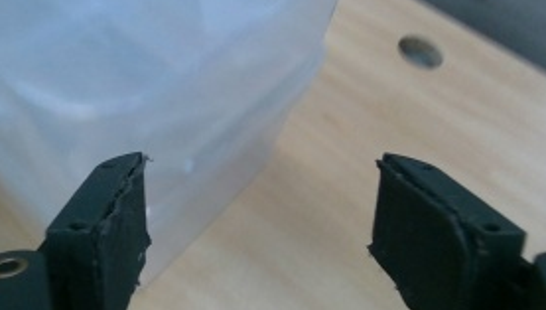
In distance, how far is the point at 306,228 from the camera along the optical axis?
1.043 ft

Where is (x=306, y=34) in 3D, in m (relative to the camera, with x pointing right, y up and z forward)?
(0.017, 0.065, 0.235)

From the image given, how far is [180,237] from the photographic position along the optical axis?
0.272m

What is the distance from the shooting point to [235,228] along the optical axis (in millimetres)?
303

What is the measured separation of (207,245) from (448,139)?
0.245 m

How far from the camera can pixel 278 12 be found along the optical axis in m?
0.202

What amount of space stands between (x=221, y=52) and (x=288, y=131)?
0.191m

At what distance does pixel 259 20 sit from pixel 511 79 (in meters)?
0.385

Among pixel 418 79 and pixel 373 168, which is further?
pixel 418 79

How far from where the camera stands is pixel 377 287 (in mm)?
306

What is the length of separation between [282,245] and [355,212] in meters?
0.068

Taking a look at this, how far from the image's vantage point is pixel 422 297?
8.7 cm

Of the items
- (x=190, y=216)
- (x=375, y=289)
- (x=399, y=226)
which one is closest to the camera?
(x=399, y=226)

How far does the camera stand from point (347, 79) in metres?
0.422

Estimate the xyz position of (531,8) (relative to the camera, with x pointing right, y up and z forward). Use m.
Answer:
(0.999, 0.569, 1.788)

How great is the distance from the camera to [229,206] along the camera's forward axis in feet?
1.025

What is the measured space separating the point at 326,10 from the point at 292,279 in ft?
0.565

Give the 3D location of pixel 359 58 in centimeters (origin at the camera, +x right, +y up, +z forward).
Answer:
(8.6, 9.7, 44.4)

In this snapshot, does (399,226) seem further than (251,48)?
No

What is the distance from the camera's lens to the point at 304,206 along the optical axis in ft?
1.078

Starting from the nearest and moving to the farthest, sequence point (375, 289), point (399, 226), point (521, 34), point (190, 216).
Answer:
point (399, 226), point (190, 216), point (375, 289), point (521, 34)

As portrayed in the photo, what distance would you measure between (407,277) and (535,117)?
1.416 ft
